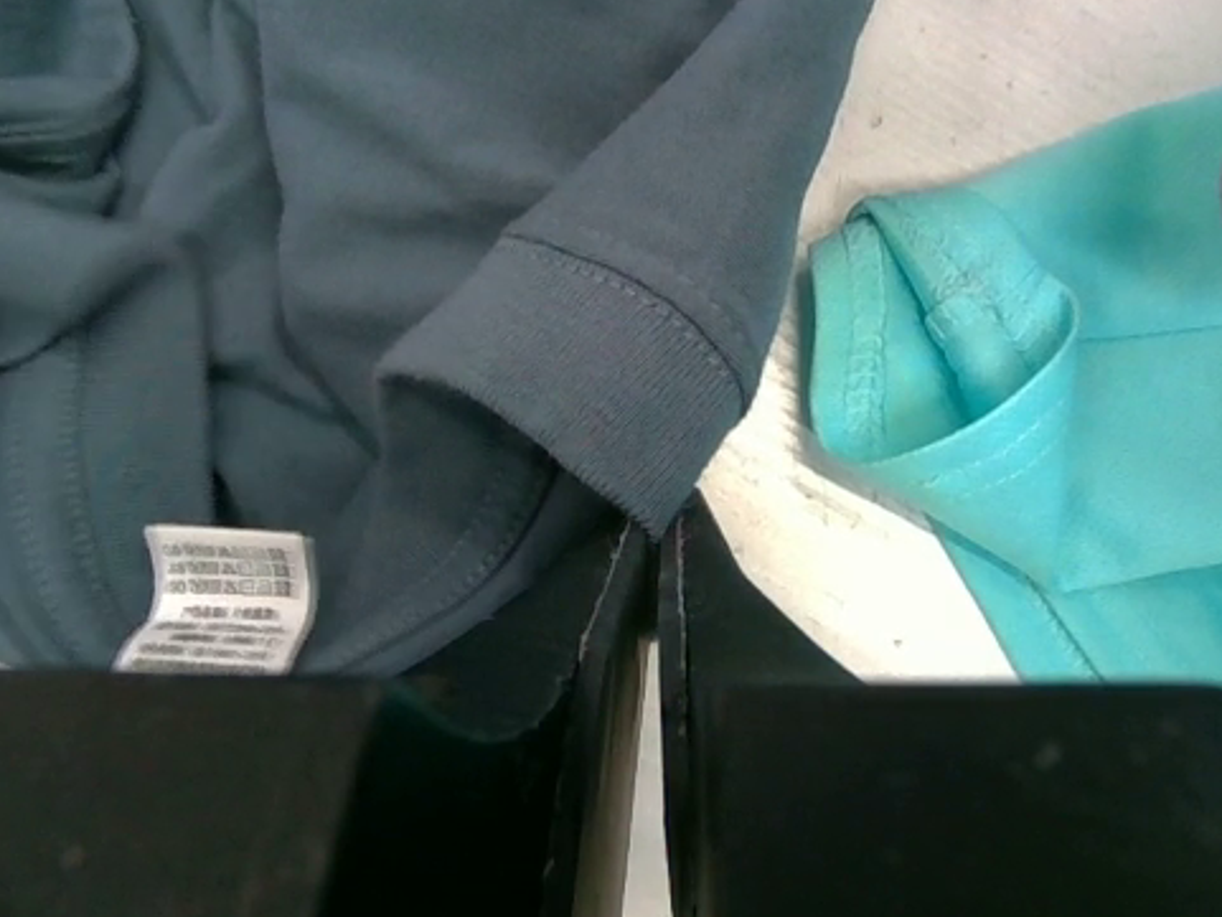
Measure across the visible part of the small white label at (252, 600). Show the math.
Physical size: about 2.6 cm
Opposite edges: (157, 599), (314, 602)
Size in the image = sqrt((314 - 157)^2 + (602 - 599)^2) = 157 px
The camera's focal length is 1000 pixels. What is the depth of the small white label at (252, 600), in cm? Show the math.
Distance from the camera = focal length * physical size / size in the image = 1000 * 2.6 / 157 = 16.6 cm
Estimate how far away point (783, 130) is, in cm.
15.6
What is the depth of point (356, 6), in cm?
18.2
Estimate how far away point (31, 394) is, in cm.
18.5
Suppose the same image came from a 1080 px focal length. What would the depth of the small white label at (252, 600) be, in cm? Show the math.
Distance from the camera = focal length * physical size / size in the image = 1080 * 2.6 / 157 = 17.9 cm
